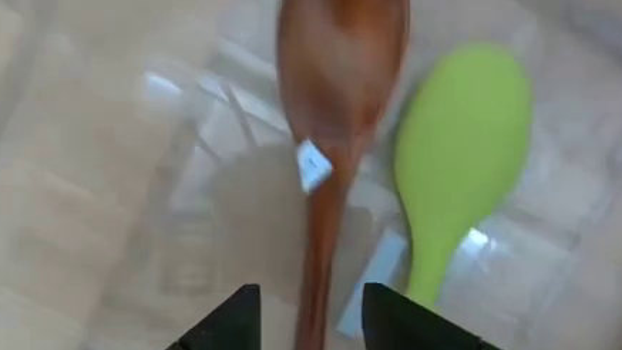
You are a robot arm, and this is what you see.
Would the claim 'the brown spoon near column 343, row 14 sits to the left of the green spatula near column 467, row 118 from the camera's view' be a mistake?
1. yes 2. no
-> 2. no
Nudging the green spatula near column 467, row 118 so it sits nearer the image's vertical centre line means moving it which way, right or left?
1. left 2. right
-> 1. left
